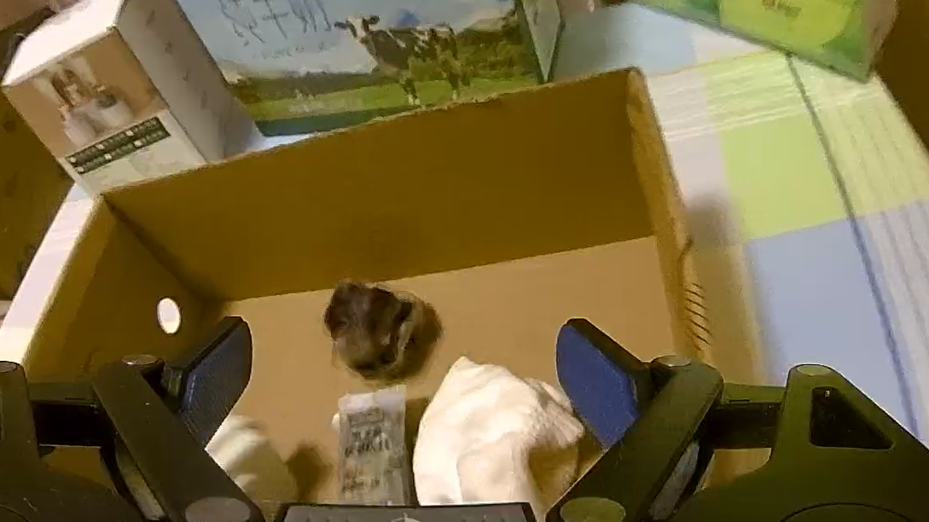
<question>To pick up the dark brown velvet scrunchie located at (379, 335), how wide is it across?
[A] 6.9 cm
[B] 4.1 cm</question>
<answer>[A]</answer>
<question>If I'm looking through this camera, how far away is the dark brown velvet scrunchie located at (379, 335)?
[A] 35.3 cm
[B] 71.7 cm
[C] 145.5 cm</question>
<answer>[A]</answer>
